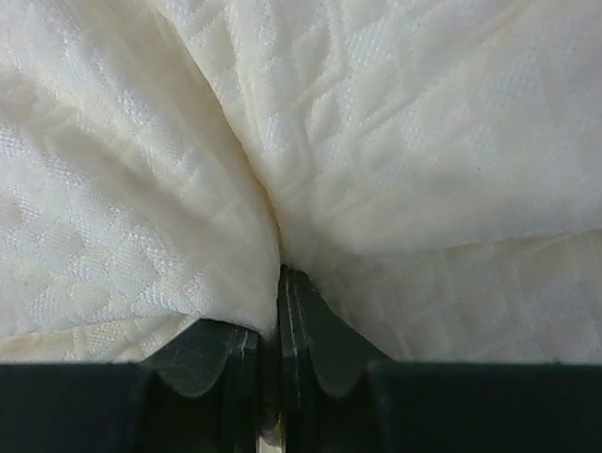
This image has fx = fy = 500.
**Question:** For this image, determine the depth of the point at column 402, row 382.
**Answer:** The point at column 402, row 382 sits about 0.033m away.

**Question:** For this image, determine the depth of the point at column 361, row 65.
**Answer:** The point at column 361, row 65 sits about 0.123m away.

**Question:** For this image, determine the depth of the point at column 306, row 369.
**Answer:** The point at column 306, row 369 sits about 0.078m away.

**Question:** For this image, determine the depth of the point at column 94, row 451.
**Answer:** The point at column 94, row 451 sits about 0.029m away.

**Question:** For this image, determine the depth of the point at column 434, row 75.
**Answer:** The point at column 434, row 75 sits about 0.122m away.

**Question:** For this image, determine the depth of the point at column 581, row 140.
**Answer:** The point at column 581, row 140 sits about 0.125m away.

